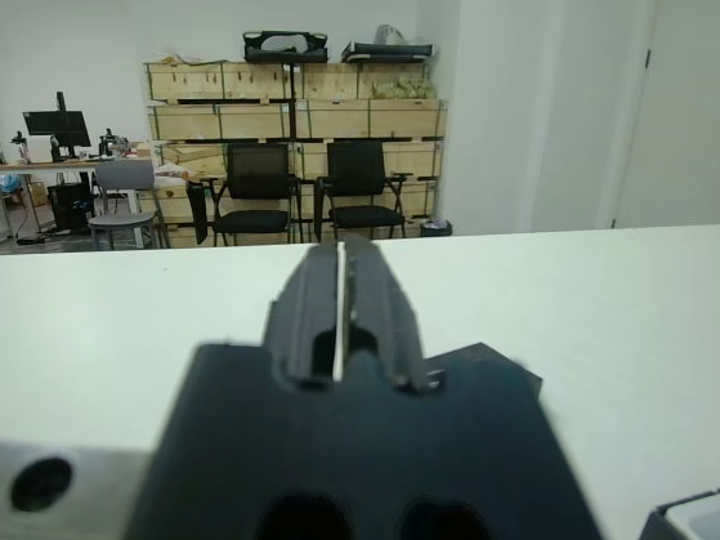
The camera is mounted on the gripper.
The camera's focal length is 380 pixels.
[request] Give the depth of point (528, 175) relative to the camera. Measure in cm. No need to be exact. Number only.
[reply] 261
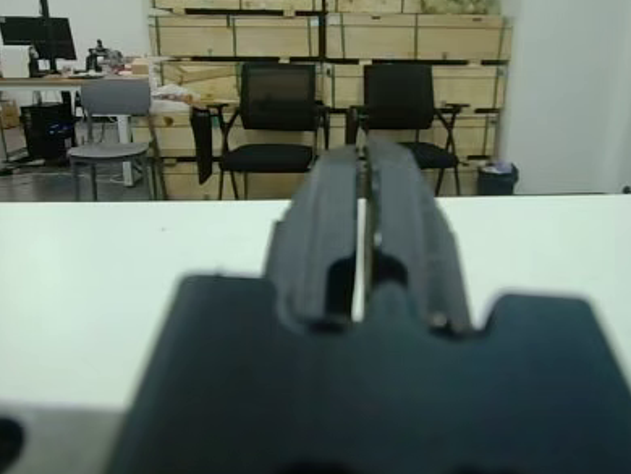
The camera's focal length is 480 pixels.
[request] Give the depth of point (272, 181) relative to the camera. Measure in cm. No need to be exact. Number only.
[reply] 277
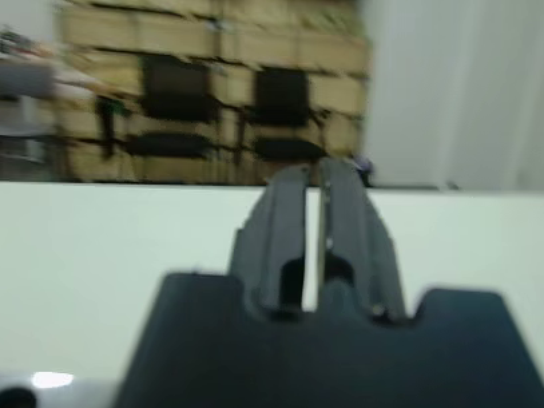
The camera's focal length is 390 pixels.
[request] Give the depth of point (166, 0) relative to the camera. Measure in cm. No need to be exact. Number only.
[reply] 273
